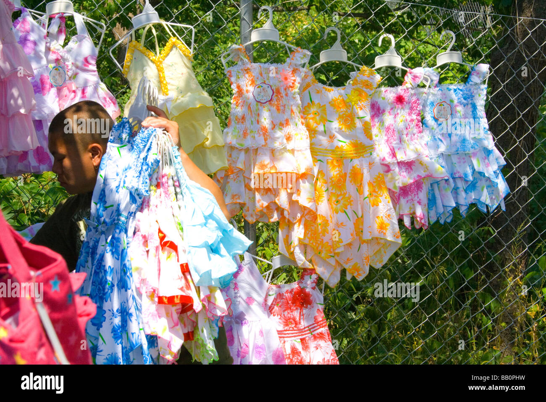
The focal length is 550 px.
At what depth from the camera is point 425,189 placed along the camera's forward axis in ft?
9.90

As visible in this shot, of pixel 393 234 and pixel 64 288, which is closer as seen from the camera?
pixel 64 288

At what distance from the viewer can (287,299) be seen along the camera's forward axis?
277 centimetres

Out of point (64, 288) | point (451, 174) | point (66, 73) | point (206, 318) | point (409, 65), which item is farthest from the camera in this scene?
point (409, 65)

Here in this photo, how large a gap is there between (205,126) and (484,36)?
9.00ft

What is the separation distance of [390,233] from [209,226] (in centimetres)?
118

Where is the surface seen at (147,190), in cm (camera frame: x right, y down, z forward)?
(-44, -4, 194)

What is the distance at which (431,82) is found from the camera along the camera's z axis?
305 cm

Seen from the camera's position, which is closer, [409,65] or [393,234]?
[393,234]

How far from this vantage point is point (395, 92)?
3002mm

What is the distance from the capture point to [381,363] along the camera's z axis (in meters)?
3.56

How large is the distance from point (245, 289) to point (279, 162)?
63 centimetres

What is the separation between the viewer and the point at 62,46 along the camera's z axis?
8.65ft

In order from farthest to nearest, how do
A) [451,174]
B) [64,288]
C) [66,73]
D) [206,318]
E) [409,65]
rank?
[409,65] > [451,174] > [66,73] > [206,318] > [64,288]

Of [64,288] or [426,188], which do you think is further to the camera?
[426,188]

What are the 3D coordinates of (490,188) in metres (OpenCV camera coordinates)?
(1.24, -0.07, 3.13)

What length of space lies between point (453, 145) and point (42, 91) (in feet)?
7.00

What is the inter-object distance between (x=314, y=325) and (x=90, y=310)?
1747 mm

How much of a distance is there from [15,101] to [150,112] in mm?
631

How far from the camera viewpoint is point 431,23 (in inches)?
161

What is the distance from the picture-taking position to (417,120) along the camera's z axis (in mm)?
3006

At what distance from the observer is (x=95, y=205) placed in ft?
6.32

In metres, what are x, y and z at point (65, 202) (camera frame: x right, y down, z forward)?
(-0.82, 0.01, 2.17)
